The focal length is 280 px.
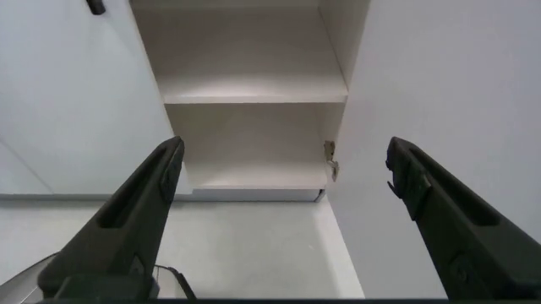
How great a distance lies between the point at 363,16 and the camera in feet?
1.44

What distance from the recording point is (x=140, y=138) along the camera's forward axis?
23.92 inches

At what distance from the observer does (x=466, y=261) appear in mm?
75

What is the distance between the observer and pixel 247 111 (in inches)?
35.90

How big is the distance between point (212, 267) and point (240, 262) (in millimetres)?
73

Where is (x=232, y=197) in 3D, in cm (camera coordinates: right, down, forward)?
(-10.9, 13.8, 83.5)

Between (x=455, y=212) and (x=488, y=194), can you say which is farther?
(x=488, y=194)

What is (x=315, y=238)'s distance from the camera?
2.466 feet

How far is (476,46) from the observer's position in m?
0.25

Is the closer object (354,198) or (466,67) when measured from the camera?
(466,67)

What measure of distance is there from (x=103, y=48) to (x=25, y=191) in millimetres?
615

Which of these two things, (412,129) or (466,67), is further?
(412,129)

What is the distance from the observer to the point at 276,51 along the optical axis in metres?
0.65

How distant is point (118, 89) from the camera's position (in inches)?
20.30

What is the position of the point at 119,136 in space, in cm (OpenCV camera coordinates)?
(-32.7, -3.4, 60.5)

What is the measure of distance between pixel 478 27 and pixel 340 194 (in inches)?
17.23

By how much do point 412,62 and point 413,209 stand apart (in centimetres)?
29.4

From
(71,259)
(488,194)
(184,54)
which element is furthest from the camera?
(184,54)

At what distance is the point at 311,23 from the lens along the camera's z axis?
0.75 meters

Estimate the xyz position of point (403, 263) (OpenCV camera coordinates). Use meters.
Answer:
(0.199, 0.165, 0.400)

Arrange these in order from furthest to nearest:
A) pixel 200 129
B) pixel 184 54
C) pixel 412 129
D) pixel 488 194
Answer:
pixel 200 129 > pixel 184 54 > pixel 412 129 > pixel 488 194

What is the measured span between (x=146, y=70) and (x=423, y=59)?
16.90 inches

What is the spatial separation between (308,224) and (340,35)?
0.50 metres
